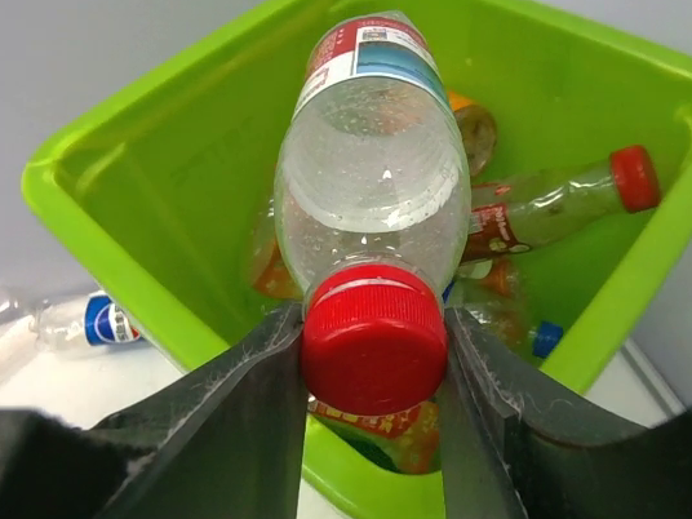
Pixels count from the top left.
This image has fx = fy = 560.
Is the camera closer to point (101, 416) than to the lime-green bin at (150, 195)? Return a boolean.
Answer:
False
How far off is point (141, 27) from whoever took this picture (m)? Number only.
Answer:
0.513
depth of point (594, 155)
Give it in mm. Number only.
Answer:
362
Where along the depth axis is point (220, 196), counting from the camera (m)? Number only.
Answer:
0.410
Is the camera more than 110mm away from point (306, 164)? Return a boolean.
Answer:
True
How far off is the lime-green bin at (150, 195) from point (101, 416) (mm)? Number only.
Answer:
369
